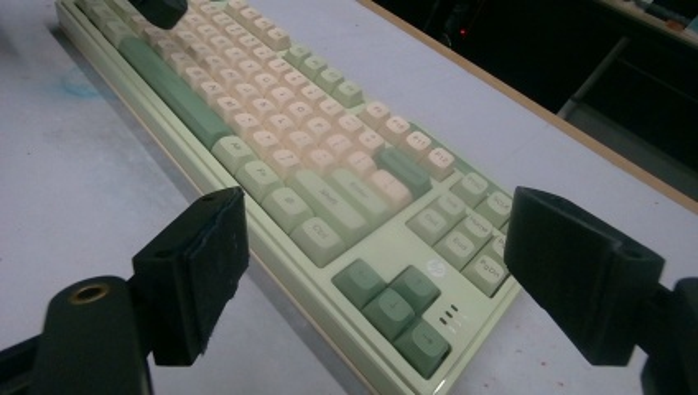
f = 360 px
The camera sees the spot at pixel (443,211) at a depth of 0.201 metres.
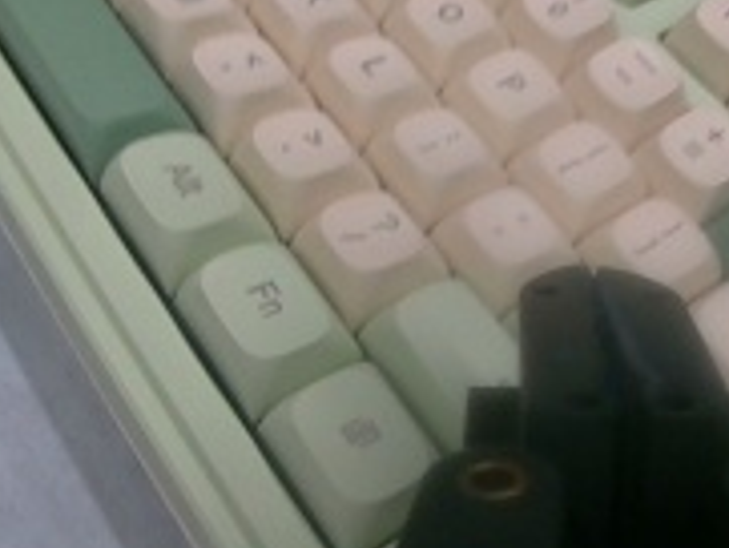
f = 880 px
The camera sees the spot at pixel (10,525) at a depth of 0.132 metres.
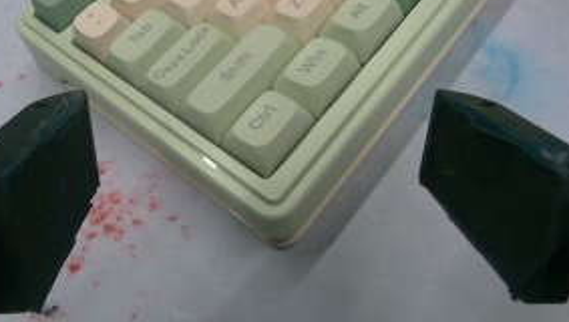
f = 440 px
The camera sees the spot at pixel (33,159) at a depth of 0.072 metres.
